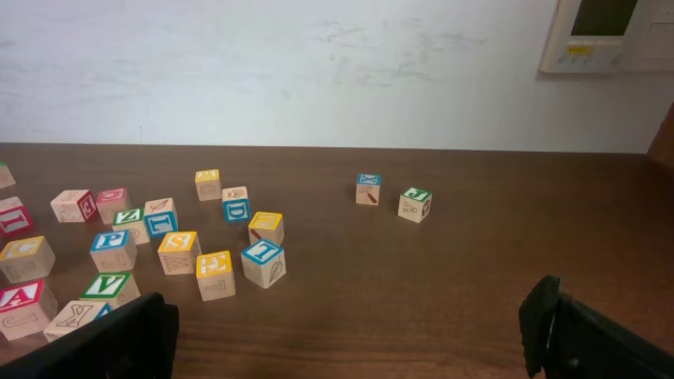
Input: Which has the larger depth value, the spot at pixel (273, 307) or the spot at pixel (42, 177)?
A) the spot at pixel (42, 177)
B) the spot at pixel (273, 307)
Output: A)
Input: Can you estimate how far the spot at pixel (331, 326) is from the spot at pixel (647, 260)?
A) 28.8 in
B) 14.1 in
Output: B)
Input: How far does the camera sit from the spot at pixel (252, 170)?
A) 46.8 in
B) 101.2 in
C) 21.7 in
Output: C)
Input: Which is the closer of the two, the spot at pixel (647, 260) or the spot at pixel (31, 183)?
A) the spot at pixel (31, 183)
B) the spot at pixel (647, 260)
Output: B)
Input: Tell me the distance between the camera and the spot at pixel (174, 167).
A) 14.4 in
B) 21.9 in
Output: B)
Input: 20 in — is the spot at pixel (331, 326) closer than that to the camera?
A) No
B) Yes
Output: B)
